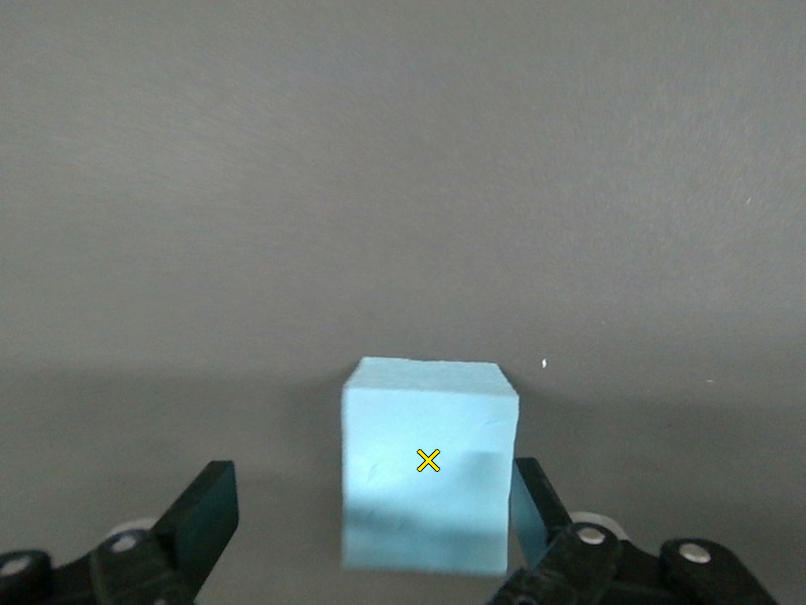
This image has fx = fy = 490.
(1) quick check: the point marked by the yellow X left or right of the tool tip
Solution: Right
